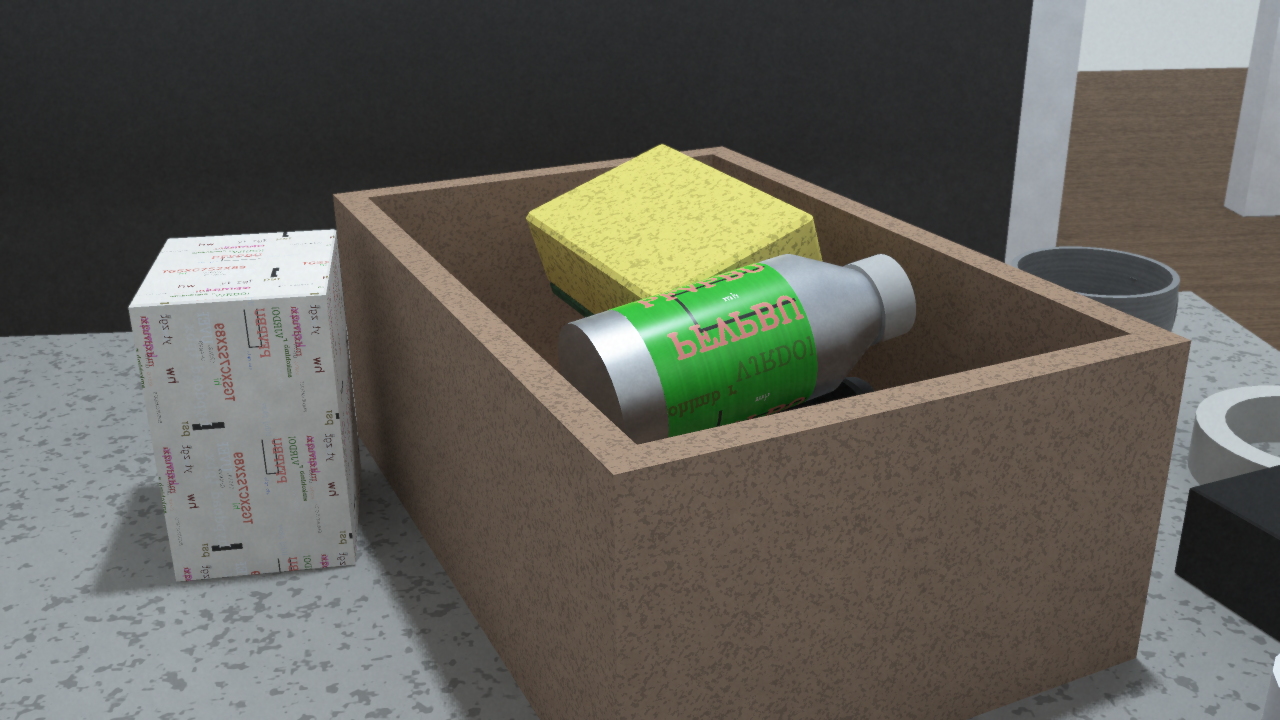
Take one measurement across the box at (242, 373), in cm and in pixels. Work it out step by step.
Physical span: about 13.7 cm
Opposite edges: (228, 235), (264, 573)
Apparent span = sqrt((264 - 228)^2 + (573 - 235)^2) = 340 px
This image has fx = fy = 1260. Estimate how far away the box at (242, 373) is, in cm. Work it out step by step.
Distance from the camera = focal length * physical span / apparent span = 1260 * 13.7 / 340 = 50.8 cm
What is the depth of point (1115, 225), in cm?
315.0
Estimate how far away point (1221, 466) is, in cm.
54.2
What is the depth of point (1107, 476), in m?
0.40
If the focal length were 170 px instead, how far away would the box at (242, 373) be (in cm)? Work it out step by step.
Distance from the camera = focal length * physical span / apparent span = 170 * 13.7 / 340 = 6.8 cm
